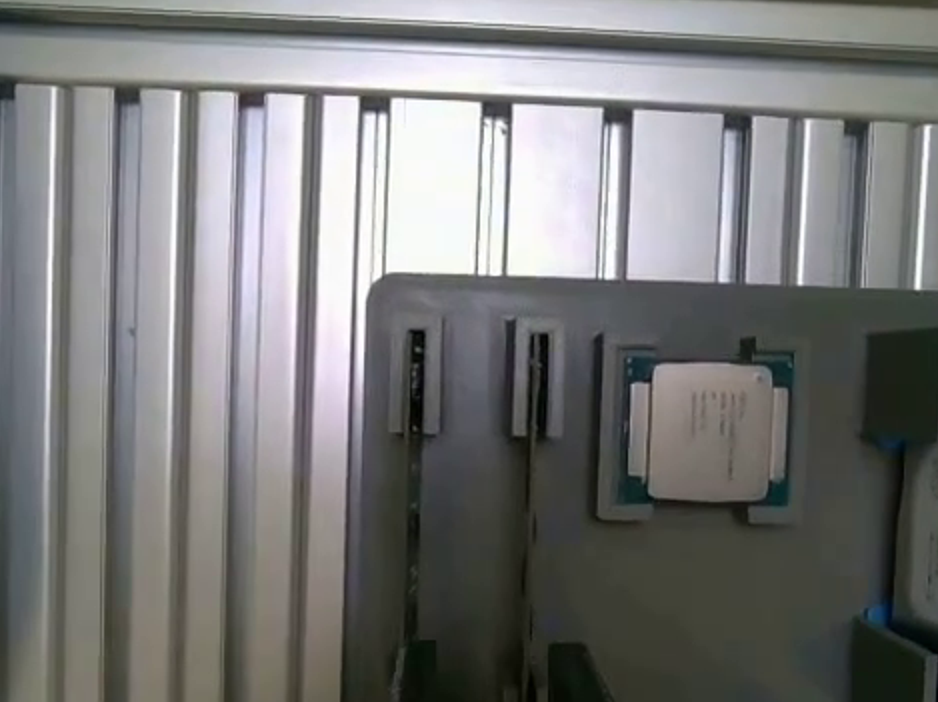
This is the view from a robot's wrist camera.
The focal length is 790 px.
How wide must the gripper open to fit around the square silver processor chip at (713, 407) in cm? roughly 3.8 cm
